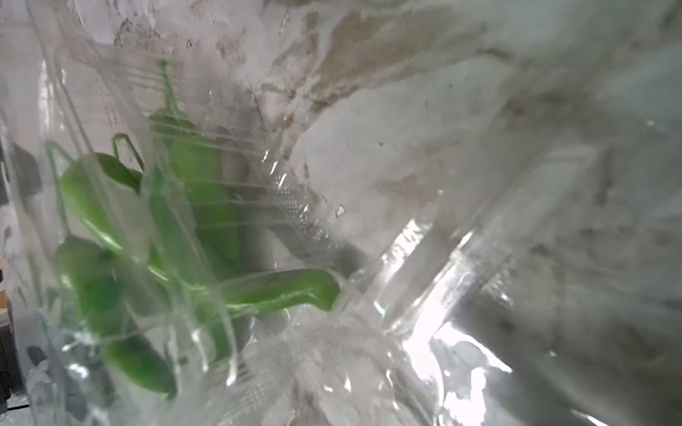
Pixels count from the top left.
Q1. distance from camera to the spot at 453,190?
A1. 10.2 cm

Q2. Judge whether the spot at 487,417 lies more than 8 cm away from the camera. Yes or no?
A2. yes

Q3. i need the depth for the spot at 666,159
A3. 7.4 cm

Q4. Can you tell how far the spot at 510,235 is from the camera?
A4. 9.5 cm

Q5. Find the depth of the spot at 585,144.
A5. 8.2 cm

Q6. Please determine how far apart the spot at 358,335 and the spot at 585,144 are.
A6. 8.2 cm

